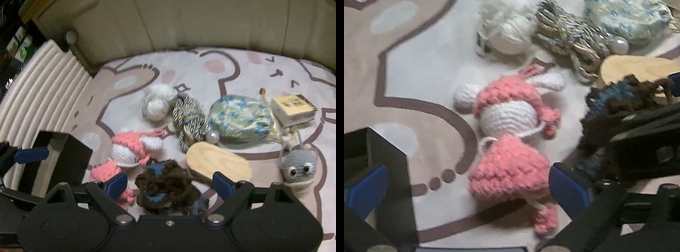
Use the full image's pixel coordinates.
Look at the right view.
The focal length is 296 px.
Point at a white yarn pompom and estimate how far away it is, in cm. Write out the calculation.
Position in the image: (509, 26)
Edges: (479, 18), (536, 28)
Size in pixels = √((536 - 479)² + (28 - 18)²) = 58 px
Actual size ≈ 5.4 cm
Distance from the camera = focal length · actual size / size in pixels = 296 · 5.4 / 58 = 27.6 cm
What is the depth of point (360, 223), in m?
0.071
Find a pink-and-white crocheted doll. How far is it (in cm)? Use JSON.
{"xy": [509, 126], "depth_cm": 21.6}
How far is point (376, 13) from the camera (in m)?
0.358
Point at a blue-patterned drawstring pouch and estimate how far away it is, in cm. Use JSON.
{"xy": [627, 16], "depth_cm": 26.1}
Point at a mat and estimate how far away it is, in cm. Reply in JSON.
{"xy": [407, 64], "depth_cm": 30.9}
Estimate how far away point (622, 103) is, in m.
0.184
